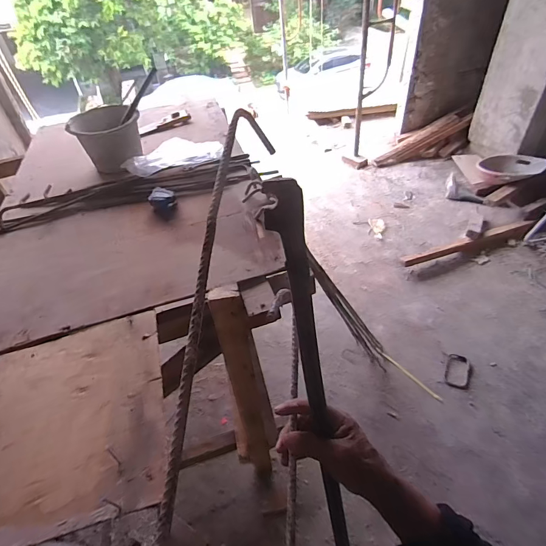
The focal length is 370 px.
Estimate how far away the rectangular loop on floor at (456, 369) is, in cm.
167.7
